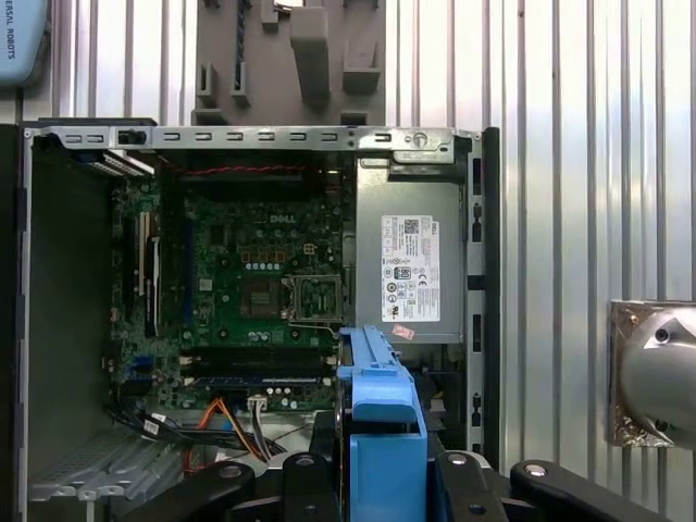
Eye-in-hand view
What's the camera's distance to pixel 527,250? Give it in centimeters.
48.1 centimeters.
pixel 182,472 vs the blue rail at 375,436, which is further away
Pixel 182,472.
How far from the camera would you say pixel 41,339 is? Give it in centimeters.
32.1 centimeters.
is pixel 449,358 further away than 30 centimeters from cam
Yes.
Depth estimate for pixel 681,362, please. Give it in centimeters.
41.0 centimeters.
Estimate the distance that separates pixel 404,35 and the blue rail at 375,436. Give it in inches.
18.9 inches.
